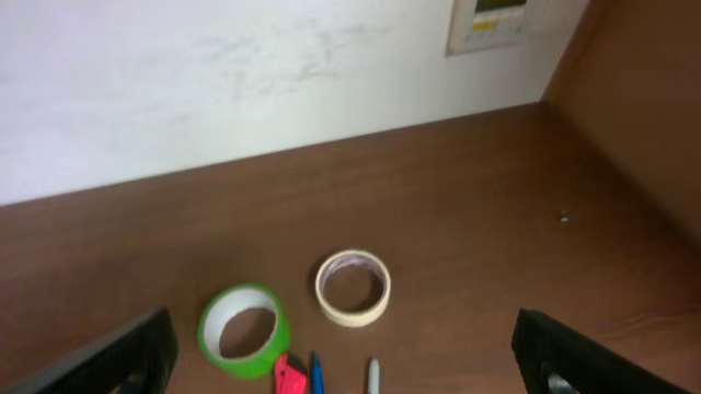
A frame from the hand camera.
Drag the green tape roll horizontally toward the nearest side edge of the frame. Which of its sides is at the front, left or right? left
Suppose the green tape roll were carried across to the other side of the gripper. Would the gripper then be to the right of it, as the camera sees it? no
